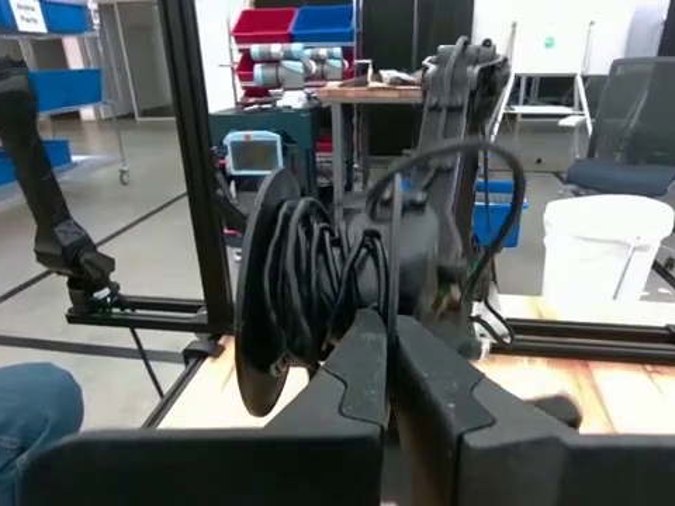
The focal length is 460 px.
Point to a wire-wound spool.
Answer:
(294, 304)

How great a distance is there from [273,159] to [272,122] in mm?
185

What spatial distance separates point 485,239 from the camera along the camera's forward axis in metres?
2.010

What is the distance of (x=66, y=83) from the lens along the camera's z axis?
12.335 feet

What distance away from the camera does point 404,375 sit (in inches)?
3.29

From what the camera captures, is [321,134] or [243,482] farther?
[321,134]

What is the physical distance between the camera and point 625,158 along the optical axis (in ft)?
8.588

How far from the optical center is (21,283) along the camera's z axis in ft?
8.461

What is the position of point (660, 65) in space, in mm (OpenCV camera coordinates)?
(1772, -1031, 2440)

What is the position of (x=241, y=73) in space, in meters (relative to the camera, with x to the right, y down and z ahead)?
(-0.768, -1.433, 3.640)

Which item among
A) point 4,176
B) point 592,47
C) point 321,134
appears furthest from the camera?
point 592,47

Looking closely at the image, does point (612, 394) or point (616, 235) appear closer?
point (612, 394)

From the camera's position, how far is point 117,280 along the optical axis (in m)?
2.553

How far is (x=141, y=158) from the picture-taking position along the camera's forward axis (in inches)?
202.47

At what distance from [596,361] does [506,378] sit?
139mm

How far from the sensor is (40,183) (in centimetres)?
64.8

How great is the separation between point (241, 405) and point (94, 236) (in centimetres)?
301.8

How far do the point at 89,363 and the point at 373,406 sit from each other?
2.175 metres
